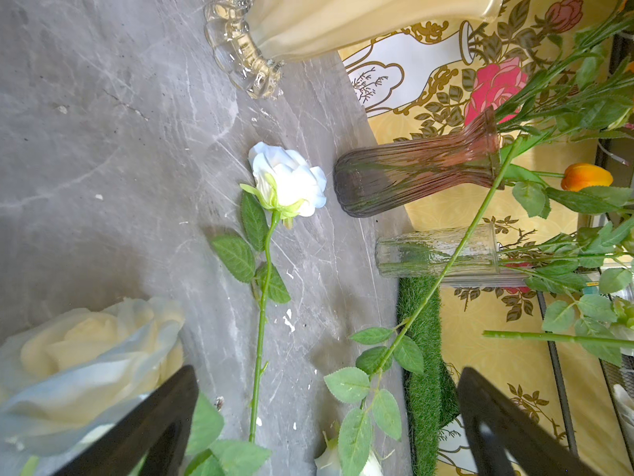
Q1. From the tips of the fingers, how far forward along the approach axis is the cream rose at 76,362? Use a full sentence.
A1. Only counting the approach direction, the cream rose at 76,362 is forward of the fingertip plane by 0.016 m.

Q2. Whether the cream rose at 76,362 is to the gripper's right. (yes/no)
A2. no

